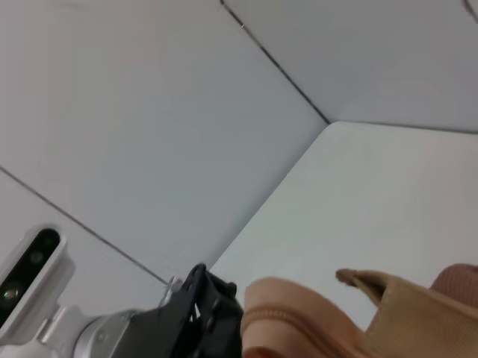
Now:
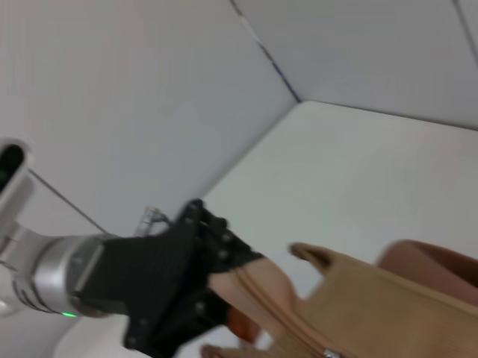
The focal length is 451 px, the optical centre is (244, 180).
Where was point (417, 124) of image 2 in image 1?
[454, 136]
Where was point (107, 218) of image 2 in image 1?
[150, 257]
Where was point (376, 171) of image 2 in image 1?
[416, 189]
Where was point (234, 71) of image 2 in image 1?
[260, 101]
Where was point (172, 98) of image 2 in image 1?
[202, 134]
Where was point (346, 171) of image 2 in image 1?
[385, 192]
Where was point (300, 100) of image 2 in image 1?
[329, 121]
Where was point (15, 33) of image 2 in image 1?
[48, 90]
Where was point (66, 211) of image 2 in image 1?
[110, 255]
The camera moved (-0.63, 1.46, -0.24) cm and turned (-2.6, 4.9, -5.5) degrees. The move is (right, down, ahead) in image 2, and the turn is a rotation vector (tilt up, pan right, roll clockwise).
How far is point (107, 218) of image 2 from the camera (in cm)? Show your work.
In image 1: (150, 257)
Lens distortion: small
With the camera's turn undone = (150, 257) rotated by (2.6, -4.9, 5.5) degrees = (104, 226)
Parallax in y = 226 - 218 = 8 px, too small to triangulate
Depth ~ 73.5 cm
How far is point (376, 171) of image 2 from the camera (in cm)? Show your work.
In image 1: (416, 189)
Lens distortion: small
With the camera's turn undone = (416, 189) rotated by (2.6, -4.9, 5.5) degrees = (372, 183)
Parallax in y = 183 - 171 = 12 px
Pixels from centre = 183 - 180 = 3 px
Depth = (focal length * move down - pixels from centre * move ahead) / parallax = (451 * 1.46 - 3 * (-0.24)) / 12 = (658.46 - (-0.72)) / 12 = 659.18 / 12 = 54.9 cm
